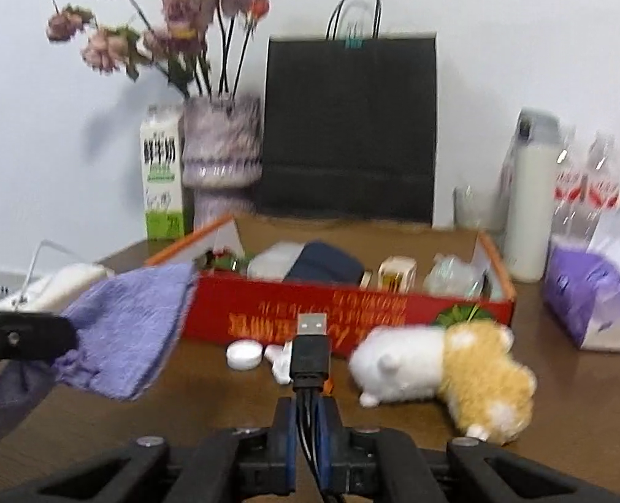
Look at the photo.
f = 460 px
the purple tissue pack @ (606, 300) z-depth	37.2 centimetres
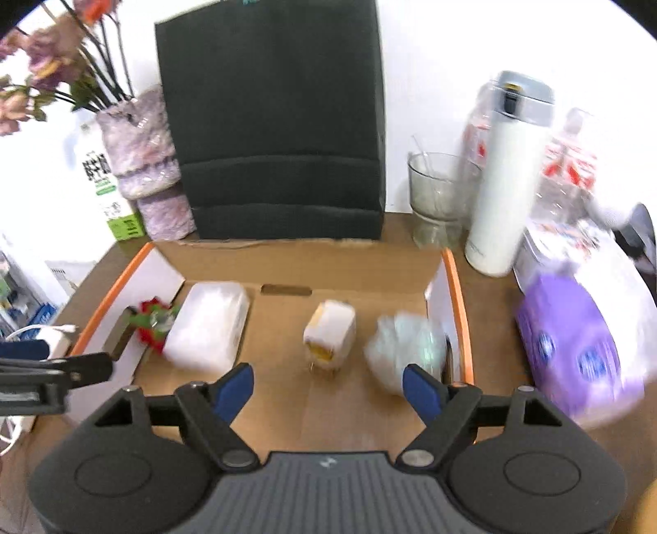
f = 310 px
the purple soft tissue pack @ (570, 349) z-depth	18.4 centimetres
